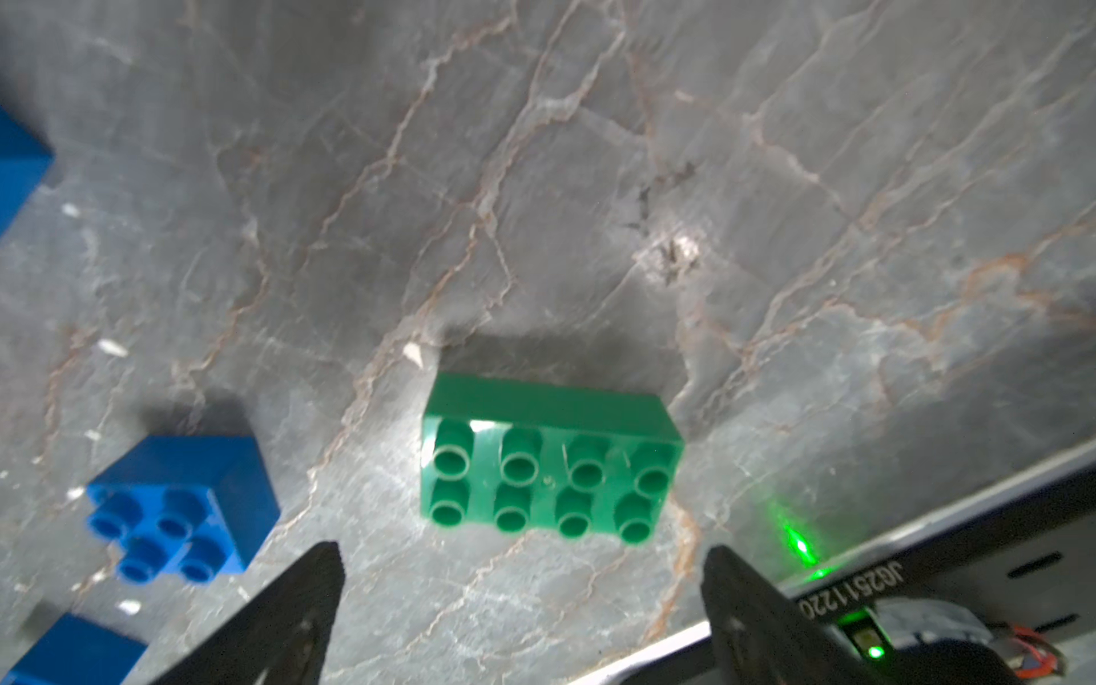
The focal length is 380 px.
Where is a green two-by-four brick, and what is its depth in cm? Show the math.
Position in the image: (549, 469)
Endpoints: (420, 447), (675, 474)
Size in pixels = √((675 - 420)² + (474 - 447)²) = 256 px
Real size ≈ 6.1 cm
Distance from the camera = focal length × real size / size in pixels = 380 × 6.1 / 256 = 9.1 cm
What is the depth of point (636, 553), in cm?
13.8
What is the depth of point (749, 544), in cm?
13.7
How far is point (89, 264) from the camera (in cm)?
9.2
